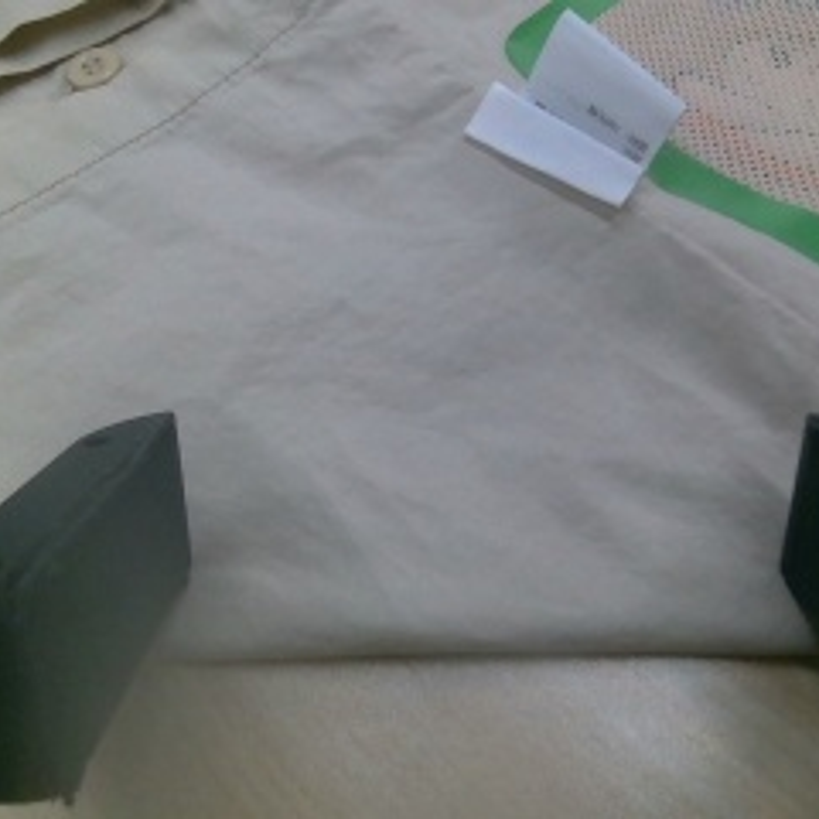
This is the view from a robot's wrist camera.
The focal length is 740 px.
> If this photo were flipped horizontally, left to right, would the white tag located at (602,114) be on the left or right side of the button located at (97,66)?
Left.
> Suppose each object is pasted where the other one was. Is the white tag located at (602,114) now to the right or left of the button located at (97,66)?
Left.
